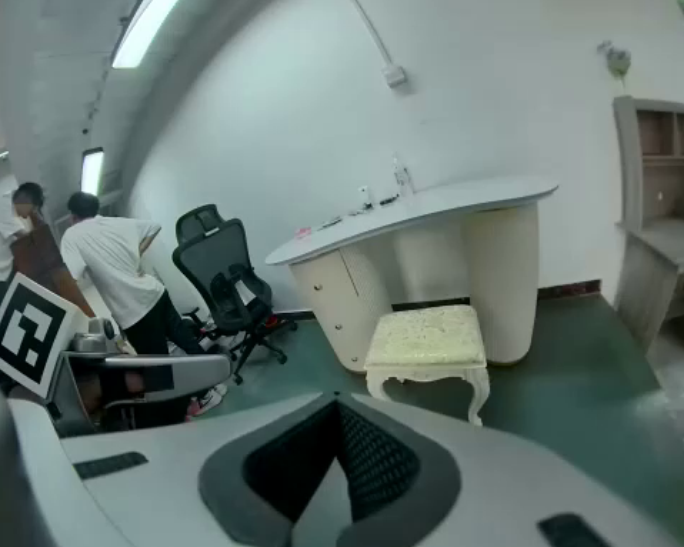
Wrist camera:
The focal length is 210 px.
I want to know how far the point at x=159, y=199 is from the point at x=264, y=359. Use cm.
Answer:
199
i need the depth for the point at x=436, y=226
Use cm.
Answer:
104
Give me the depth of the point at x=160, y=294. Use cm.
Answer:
101
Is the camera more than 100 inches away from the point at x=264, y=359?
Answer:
No
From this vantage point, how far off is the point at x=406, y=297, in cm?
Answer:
129
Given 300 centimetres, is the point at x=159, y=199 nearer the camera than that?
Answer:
Yes
